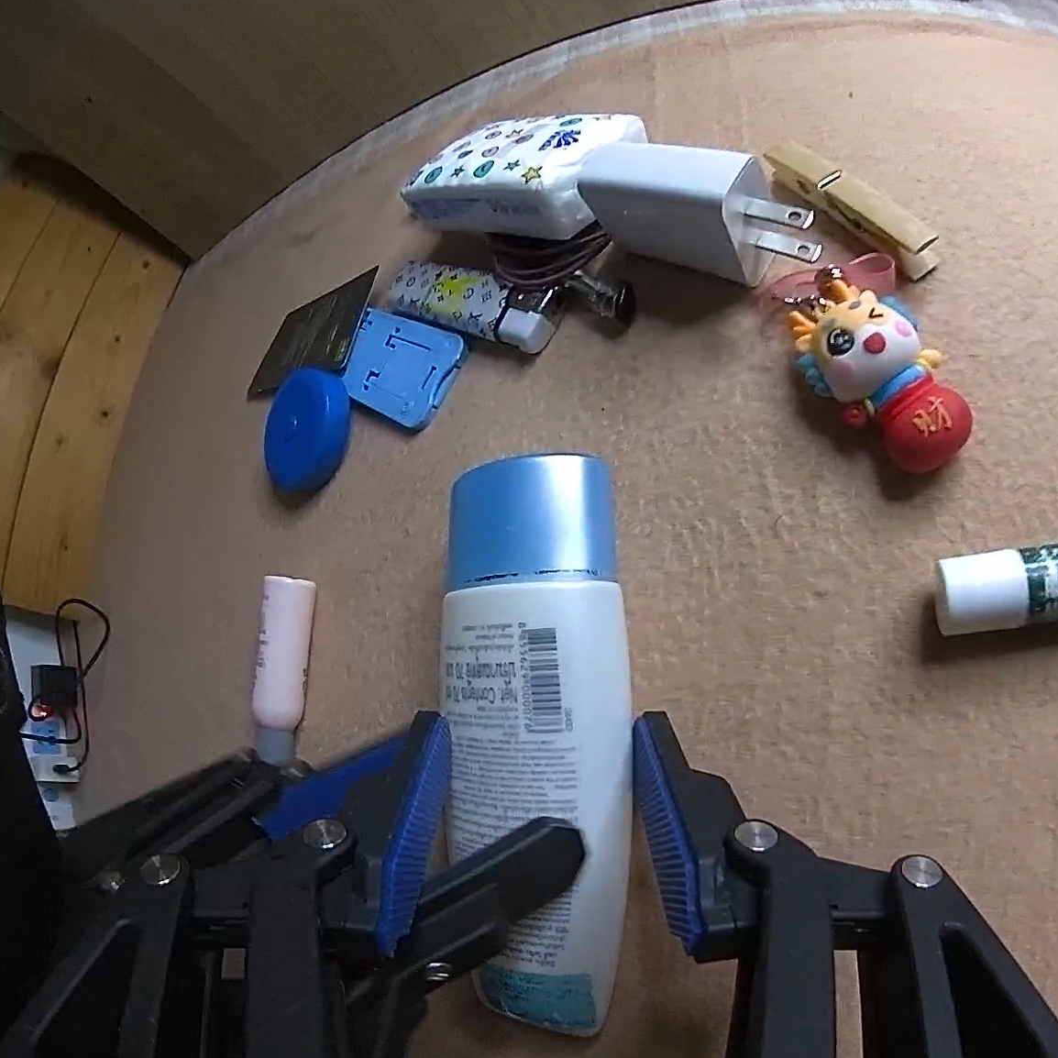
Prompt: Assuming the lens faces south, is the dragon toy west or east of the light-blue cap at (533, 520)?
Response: west

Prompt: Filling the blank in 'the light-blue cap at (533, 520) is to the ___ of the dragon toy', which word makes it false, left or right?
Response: right

